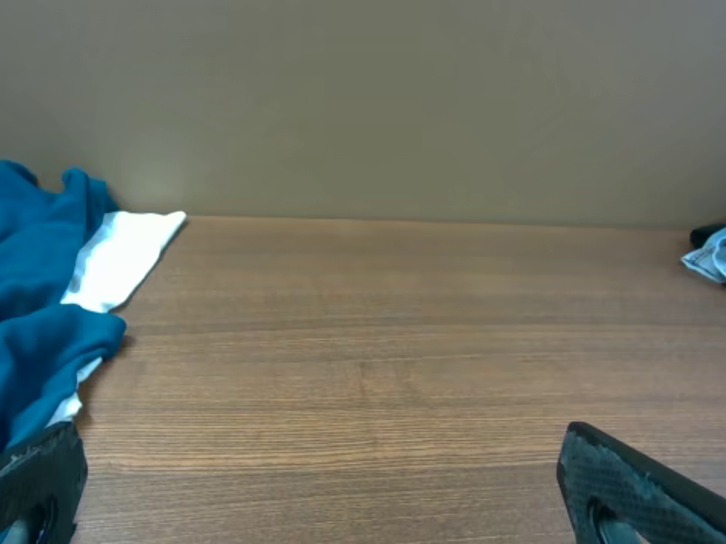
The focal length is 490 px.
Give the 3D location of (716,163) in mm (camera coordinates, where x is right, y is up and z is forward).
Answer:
(464, 143, 678)

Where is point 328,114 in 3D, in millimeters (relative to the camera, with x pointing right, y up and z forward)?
(-40, 179, 557)

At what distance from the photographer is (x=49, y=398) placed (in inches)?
11.37

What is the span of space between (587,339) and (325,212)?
32.9cm

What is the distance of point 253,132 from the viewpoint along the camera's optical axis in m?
0.553

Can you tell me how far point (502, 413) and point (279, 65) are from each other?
408 mm

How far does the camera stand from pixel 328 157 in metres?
0.586

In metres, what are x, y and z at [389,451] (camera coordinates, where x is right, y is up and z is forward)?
(0.016, -0.115, 0.316)

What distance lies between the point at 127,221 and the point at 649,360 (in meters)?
0.540

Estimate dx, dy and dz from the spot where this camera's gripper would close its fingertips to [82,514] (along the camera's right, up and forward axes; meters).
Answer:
(-0.142, -0.096, 0.155)

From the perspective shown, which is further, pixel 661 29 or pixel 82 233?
pixel 661 29

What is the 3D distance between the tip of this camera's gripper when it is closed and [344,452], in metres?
0.230

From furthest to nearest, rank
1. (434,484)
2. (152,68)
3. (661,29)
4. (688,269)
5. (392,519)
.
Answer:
(688,269), (661,29), (152,68), (434,484), (392,519)

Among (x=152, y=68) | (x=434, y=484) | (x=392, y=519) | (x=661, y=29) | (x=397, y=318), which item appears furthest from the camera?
(x=661, y=29)

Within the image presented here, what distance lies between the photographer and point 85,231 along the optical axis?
482mm

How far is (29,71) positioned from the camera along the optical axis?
1.573ft

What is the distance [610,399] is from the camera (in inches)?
15.26

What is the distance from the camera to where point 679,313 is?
516mm

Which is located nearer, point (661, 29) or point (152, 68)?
point (152, 68)

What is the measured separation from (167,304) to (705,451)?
16.79 inches

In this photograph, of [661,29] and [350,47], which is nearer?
[350,47]

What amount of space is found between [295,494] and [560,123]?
530mm

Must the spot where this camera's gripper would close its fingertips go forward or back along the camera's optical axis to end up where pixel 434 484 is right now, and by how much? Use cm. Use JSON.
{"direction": "forward", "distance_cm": 20.5}

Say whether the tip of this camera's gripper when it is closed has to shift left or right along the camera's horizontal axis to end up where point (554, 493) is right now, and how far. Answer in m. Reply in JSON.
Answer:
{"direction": "right", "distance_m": 0.124}

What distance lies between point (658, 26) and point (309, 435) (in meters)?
0.582

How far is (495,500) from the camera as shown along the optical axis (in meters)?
0.295

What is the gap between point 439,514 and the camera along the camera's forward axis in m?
0.281
